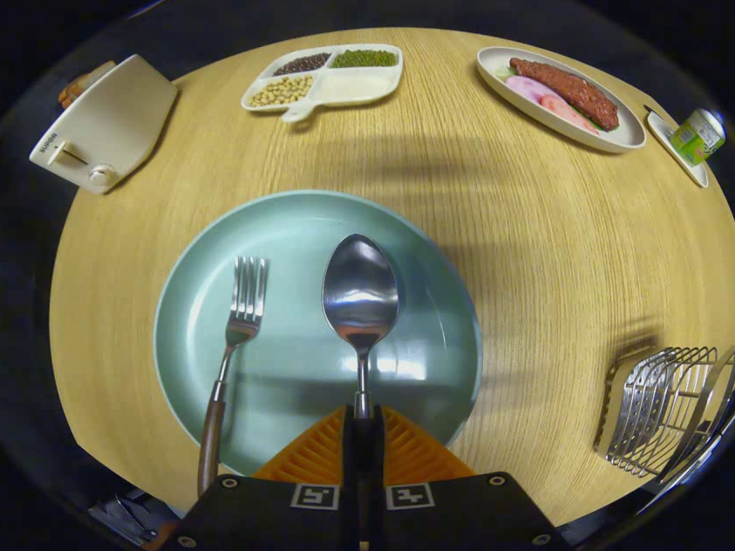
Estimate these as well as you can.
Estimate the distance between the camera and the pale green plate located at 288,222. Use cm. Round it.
18 cm

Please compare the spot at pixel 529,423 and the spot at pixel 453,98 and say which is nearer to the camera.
The spot at pixel 529,423

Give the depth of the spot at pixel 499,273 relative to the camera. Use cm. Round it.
18 cm

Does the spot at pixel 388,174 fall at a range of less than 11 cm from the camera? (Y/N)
N

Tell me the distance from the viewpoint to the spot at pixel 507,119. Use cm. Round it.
20 cm

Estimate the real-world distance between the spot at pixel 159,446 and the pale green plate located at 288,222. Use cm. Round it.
28 cm

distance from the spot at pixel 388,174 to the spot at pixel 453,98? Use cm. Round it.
13 cm

